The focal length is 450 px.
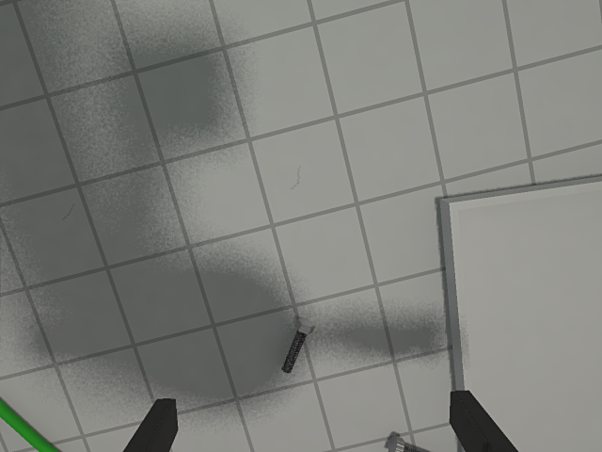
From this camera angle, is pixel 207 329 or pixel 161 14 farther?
pixel 207 329

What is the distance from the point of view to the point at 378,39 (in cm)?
18.5

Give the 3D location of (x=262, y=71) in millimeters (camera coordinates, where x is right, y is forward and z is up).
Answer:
(-16, 187, 64)

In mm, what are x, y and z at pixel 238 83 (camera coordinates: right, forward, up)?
(-26, 188, 60)

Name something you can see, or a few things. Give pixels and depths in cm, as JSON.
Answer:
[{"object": "bolt", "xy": [297, 343], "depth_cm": 20.3}]

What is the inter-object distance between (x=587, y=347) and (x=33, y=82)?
0.888 ft

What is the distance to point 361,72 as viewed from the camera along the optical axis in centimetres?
18.7

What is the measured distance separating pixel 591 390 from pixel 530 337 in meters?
0.04

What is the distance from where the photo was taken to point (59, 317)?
0.21 m

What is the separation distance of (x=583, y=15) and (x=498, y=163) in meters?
0.07

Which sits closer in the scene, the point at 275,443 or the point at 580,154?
the point at 580,154

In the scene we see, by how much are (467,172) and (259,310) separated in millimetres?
111

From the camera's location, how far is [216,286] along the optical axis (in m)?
0.20

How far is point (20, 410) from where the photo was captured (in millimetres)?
214

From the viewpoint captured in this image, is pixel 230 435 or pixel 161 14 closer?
pixel 161 14

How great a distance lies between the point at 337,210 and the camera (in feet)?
0.65

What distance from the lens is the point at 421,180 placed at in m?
0.20

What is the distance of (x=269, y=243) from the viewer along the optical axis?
0.20 m
